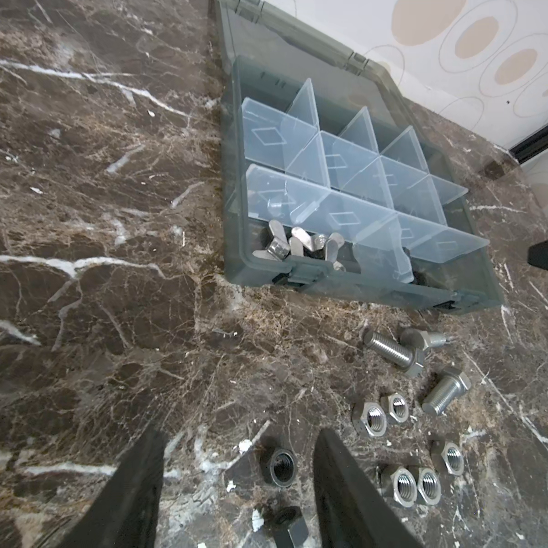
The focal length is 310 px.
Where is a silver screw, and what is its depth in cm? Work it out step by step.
Position in the image: (452, 387)
Edges: (433, 414), (461, 370)
Size in the image = sqrt((461 - 433)^2 + (414 - 370)^2) = 52 px
Actual size ≈ 4.8 cm
Distance = focal length * actual size / size in the image = 310 * 4.8 / 52 = 28.6 cm
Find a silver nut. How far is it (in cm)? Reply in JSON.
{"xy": [370, 417], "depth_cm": 25.1}
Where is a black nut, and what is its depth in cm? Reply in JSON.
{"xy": [278, 459], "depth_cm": 20.4}
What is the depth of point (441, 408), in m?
0.273
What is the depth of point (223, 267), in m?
0.239
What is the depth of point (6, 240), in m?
0.189
